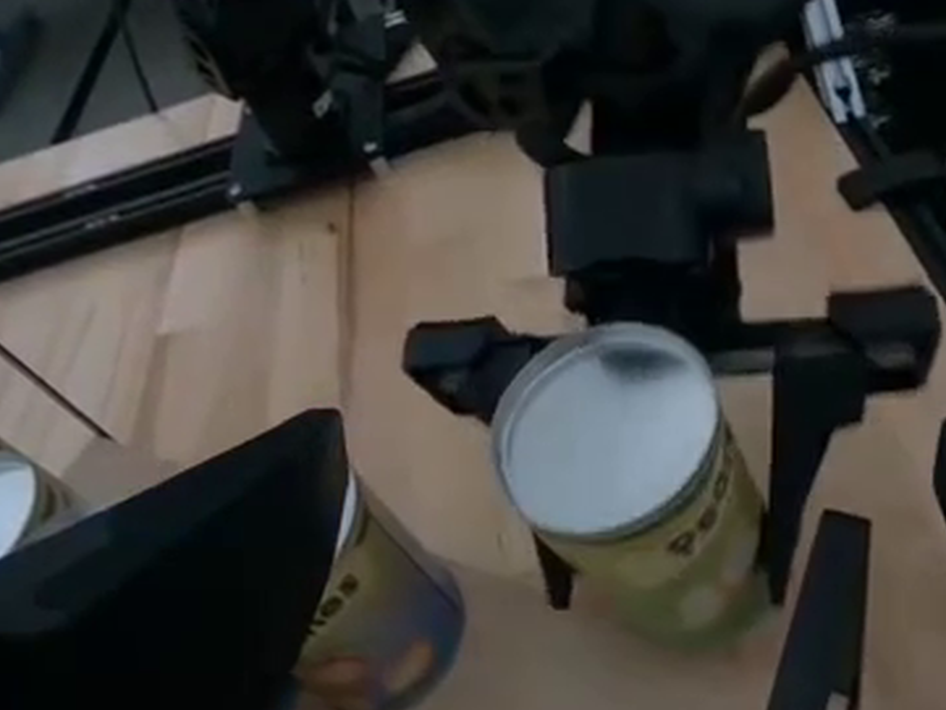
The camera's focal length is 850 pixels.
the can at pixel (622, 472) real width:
2.4 inches
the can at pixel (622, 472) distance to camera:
9.2 inches
